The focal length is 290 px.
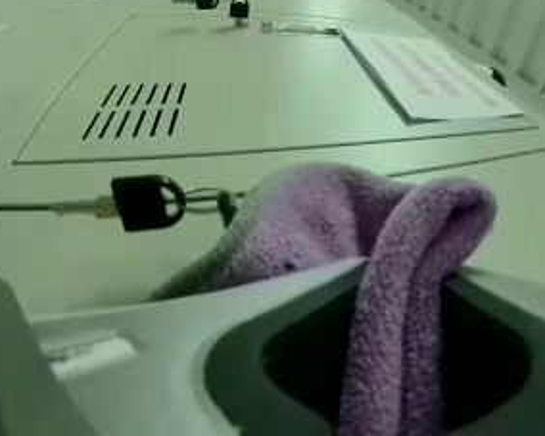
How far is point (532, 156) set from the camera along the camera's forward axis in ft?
0.565

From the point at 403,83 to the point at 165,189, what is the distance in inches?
8.92

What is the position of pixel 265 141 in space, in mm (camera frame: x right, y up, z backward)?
(-6, 47, -188)

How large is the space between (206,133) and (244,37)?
6.65 inches

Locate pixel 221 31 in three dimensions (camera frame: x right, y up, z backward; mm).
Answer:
(-72, 199, -301)

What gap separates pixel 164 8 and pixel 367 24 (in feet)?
0.963

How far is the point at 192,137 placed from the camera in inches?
7.48

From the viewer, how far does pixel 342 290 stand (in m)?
0.094

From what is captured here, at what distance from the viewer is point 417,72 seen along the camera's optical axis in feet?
0.834

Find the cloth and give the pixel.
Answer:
(373, 296)

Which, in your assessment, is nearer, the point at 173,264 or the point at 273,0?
the point at 173,264

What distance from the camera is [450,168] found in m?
0.170

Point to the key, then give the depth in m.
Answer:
(146, 200), 0.117 m

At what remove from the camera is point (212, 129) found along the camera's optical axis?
0.638 feet

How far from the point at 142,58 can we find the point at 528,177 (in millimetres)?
345

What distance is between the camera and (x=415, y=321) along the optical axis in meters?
0.084

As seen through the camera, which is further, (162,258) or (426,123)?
(426,123)

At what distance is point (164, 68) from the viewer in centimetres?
24.3

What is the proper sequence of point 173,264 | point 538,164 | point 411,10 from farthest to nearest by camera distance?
1. point 411,10
2. point 538,164
3. point 173,264
